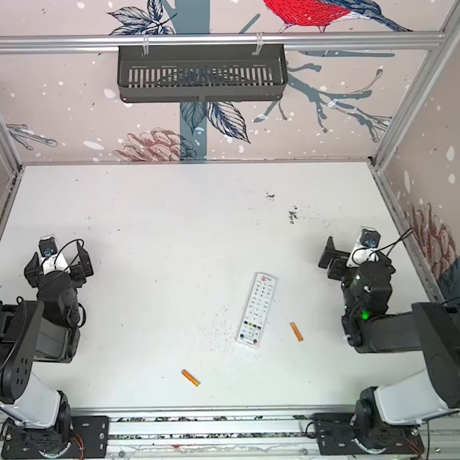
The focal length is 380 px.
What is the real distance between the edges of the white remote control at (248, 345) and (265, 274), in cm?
17.7
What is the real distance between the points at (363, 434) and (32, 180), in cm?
108.2
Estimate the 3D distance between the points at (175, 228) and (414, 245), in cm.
68.1
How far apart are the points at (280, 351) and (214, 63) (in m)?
0.728
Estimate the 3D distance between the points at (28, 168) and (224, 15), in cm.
77.4
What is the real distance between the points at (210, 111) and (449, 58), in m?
0.629
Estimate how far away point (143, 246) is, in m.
1.049
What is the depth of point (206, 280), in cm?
97.2
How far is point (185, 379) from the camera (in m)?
0.826
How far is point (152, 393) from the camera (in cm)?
81.4
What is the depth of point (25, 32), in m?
0.969
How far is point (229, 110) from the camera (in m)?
1.166
